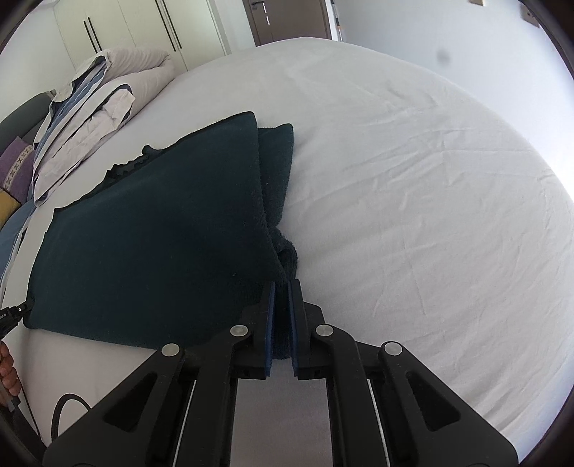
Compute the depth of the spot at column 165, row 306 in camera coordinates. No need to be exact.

0.14 meters

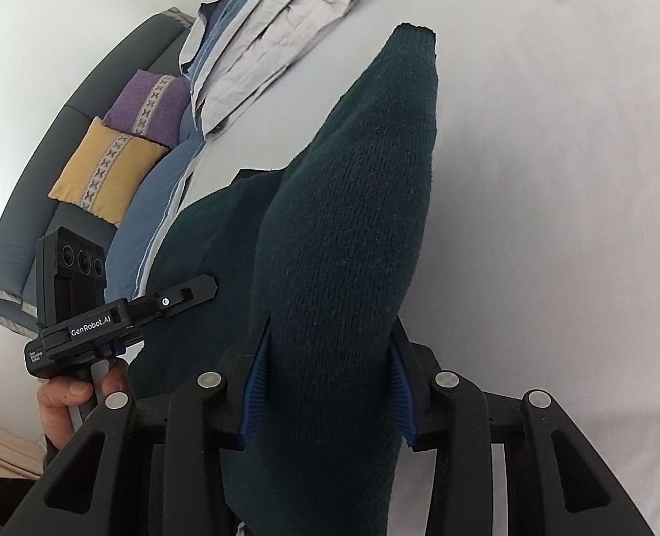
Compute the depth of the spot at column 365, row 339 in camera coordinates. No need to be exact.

0.10 meters

